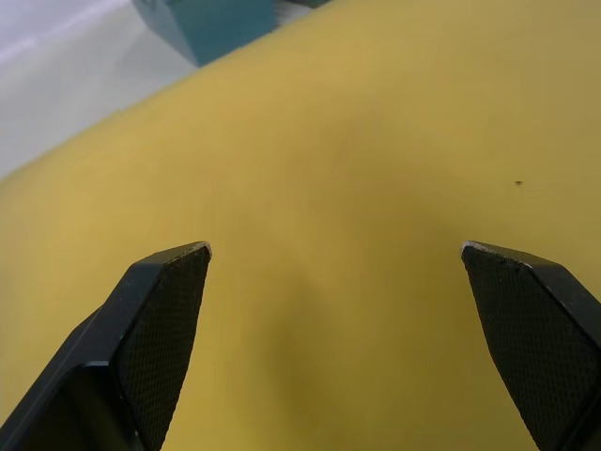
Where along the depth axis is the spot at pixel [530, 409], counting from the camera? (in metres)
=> Measured from the camera, the spot at pixel [530, 409] is 0.072 meters away.
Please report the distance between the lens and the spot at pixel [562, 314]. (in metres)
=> From the viewpoint of this photo, the spot at pixel [562, 314] is 0.063 meters away.
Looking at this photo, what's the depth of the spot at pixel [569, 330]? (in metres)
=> The spot at pixel [569, 330] lies at roughly 0.062 meters from the camera.
